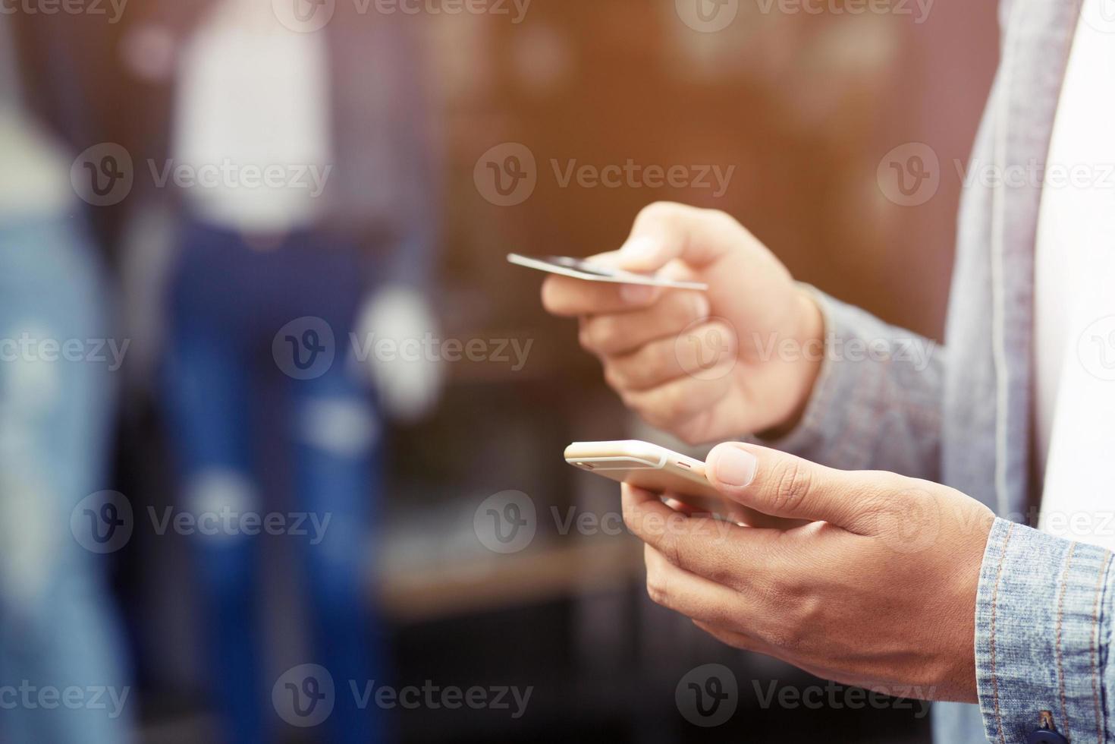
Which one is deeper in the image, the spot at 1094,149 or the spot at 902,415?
the spot at 902,415
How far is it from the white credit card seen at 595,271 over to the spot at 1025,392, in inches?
roughly 6.9in
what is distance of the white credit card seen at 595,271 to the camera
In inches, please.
roughly 21.0in
